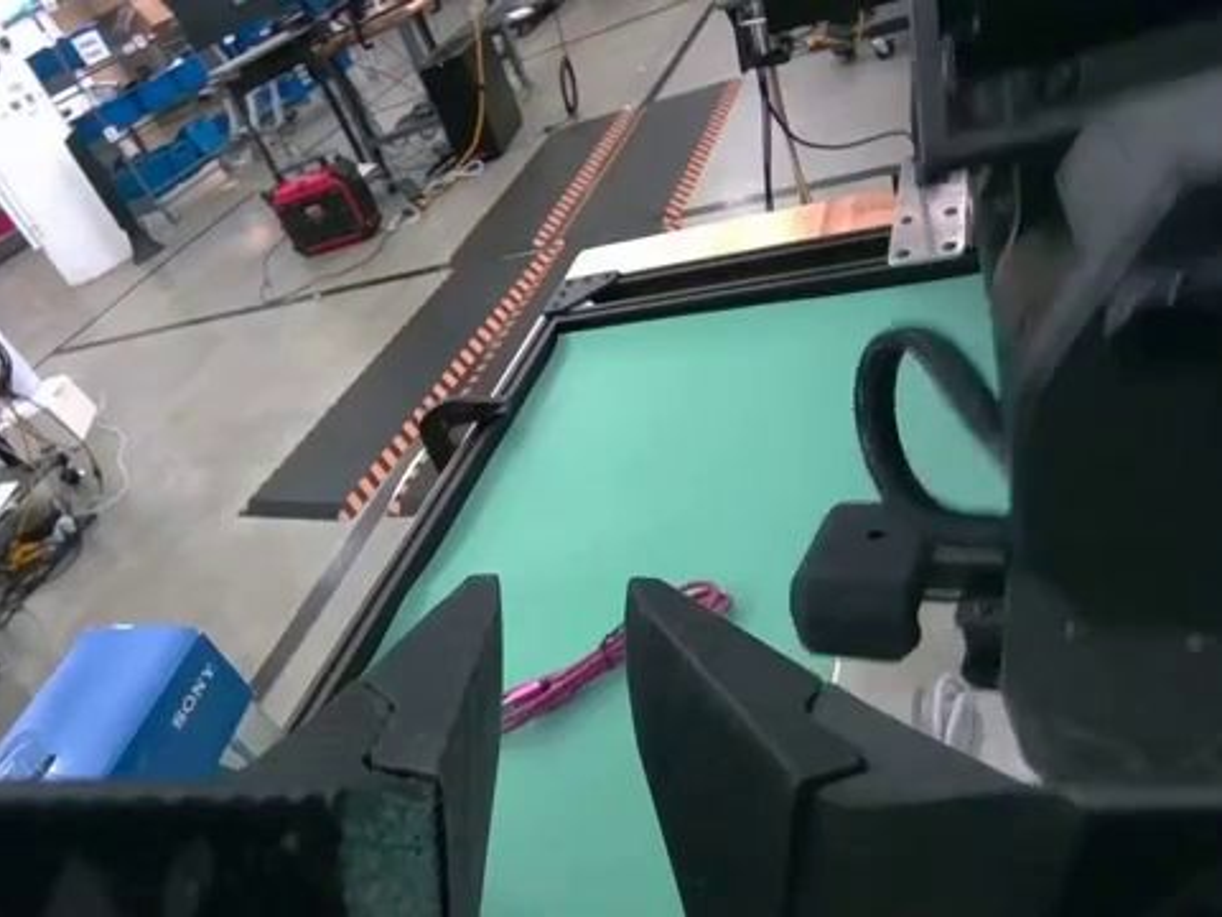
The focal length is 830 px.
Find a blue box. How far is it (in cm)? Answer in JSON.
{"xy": [136, 711], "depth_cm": 29.2}
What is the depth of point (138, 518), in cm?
268.8
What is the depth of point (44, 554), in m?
2.700
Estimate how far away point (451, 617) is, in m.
0.090
